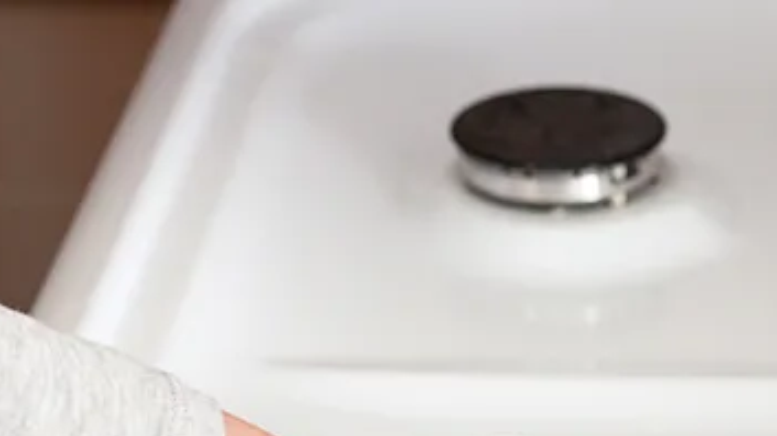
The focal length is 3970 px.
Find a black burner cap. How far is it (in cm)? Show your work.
Pixel: (557, 128)
Edges: (452, 128), (665, 126)
Size in the image = √((665 - 452)² + (128 - 126)²) = 213 px
Real size ≈ 7.4 cm
Depth = focal length × real size / size in the image = 3970 × 7.4 / 213 = 137.9 cm
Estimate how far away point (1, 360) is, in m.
0.898
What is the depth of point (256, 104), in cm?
143.3
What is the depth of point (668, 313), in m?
1.288
